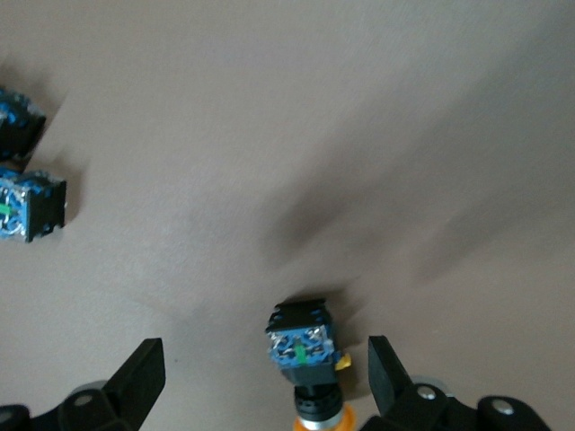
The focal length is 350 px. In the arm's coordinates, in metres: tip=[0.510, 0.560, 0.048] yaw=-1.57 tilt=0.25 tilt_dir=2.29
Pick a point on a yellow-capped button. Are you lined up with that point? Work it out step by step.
Yellow-capped button: pixel (306, 356)
Spot straight below the gripper: (287, 290)
Offset right in the image ≈ 0.016 m
Offset up in the image ≈ -0.023 m
Image right, in the arm's axes = (cos(yaw), sin(yaw)) = (cos(-1.57), sin(-1.57)) = (0.001, -1.000)
Image up, in the arm's axes = (-sin(yaw), cos(yaw)) = (1.000, 0.001)
Move = offset right * image right + offset up * image up = 0.016 * (0.001, -1.000) + (-0.023) * (1.000, 0.001) = (-0.023, -0.016) m
Goal = tip + move = (0.510, 0.560) + (-0.023, -0.016) = (0.487, 0.544) m
Length of the move = sqrt((-0.023)^2 + (-0.016)^2) = 0.028 m
Lined up (within 0.02 m)? 0.028 >= 0.02, so no
